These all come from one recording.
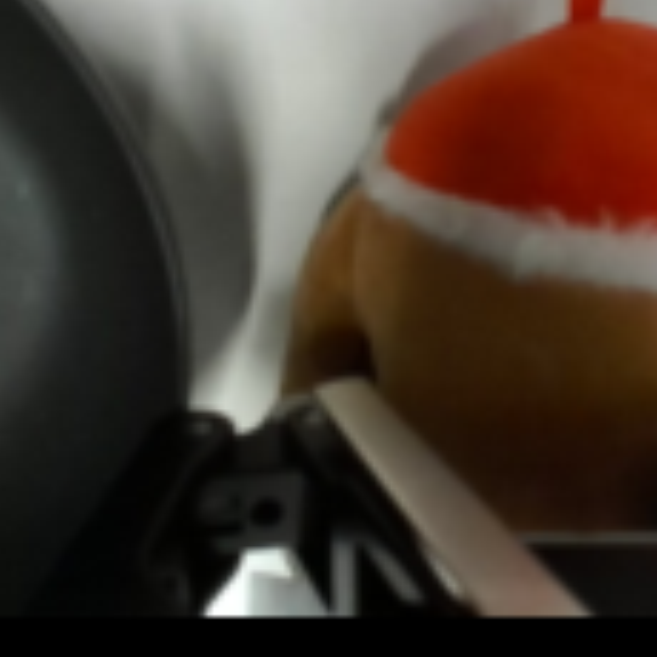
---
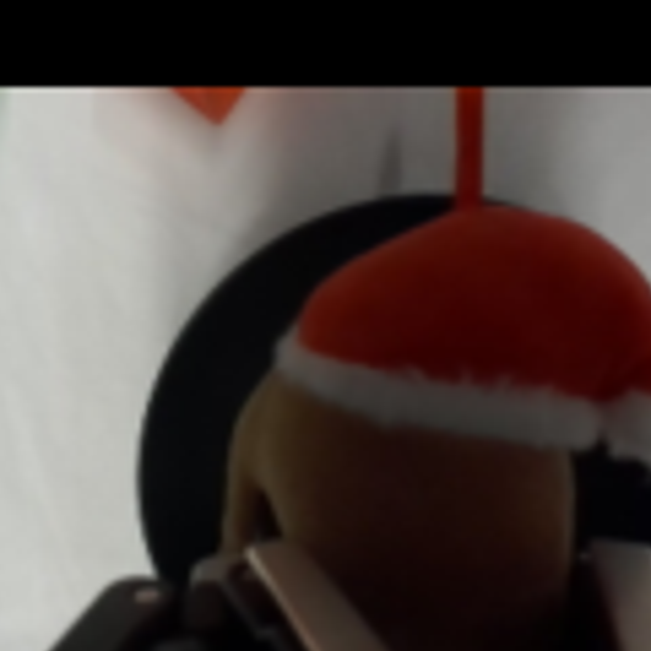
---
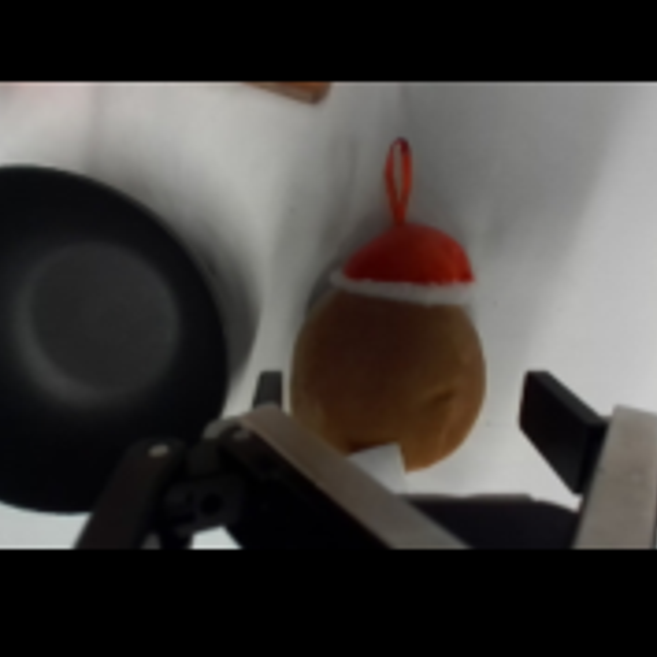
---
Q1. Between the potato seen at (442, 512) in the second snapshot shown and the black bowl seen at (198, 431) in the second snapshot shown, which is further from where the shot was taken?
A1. the black bowl

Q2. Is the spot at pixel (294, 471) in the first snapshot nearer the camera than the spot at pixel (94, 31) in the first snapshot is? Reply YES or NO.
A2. YES

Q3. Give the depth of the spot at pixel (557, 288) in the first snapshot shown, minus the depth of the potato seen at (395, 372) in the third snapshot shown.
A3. -0.076m

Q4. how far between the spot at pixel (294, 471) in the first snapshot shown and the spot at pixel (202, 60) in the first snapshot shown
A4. 0.097m

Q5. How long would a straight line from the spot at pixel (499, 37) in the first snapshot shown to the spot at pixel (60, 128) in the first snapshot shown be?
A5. 0.099m

